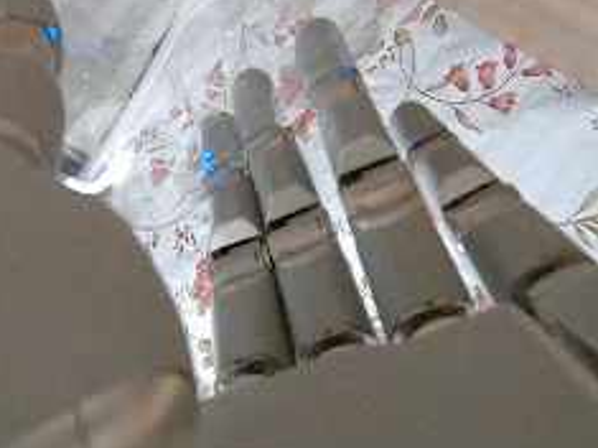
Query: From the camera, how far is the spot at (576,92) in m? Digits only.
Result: 0.515
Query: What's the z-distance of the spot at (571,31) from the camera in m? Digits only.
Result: 0.384
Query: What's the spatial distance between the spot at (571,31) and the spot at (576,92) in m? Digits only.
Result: 0.145
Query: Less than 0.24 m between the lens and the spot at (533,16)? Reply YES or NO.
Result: NO
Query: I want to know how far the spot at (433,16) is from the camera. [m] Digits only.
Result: 0.607
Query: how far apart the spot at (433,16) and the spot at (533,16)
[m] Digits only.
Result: 0.212
